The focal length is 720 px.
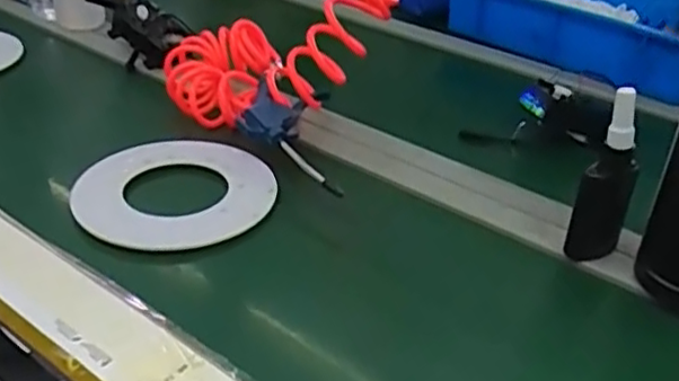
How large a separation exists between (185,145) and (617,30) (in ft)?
1.958

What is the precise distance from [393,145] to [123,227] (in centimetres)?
31.2

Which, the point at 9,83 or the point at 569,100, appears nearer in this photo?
the point at 569,100

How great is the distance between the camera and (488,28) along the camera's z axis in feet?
3.653

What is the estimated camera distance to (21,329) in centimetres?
53.6

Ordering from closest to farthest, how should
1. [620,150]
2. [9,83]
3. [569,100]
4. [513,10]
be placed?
[620,150]
[569,100]
[9,83]
[513,10]

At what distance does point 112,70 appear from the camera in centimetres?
94.5

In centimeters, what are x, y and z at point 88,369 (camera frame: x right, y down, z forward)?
(-17.6, 12.5, 50.2)

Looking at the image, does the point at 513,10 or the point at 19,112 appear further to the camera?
the point at 513,10

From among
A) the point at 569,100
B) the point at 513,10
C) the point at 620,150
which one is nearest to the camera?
the point at 620,150

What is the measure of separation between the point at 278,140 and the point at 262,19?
767mm

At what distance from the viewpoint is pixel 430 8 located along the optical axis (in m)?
1.147

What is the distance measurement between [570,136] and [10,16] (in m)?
0.898

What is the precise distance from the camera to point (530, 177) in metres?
0.868

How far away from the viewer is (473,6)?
111.6cm

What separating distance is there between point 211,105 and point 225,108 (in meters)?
0.023

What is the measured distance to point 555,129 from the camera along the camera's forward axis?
840 mm

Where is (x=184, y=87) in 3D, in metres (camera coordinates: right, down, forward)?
(-0.180, -0.120, 0.832)

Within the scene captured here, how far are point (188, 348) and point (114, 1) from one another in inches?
23.45

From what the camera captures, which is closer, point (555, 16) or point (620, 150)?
point (620, 150)

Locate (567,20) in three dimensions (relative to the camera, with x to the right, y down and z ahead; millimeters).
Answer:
(317, -235, 992)

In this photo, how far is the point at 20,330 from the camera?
1.752 ft

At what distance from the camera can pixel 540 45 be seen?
3.413 ft
